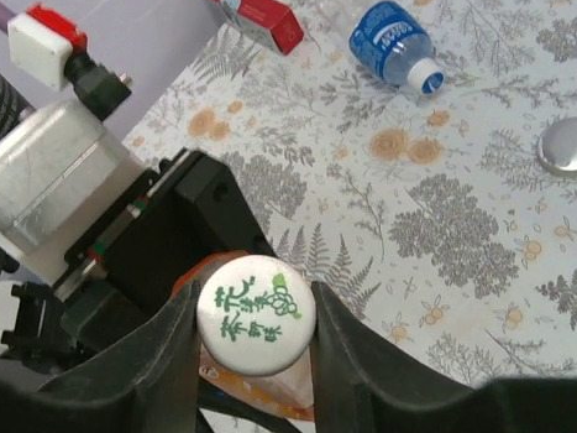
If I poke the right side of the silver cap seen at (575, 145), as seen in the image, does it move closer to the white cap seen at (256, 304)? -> Yes
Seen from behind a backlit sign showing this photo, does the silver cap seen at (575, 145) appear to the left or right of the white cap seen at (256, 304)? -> Left
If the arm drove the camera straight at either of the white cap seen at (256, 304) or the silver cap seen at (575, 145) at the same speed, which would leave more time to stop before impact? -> The silver cap
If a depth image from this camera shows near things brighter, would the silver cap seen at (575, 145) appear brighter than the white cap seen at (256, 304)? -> No
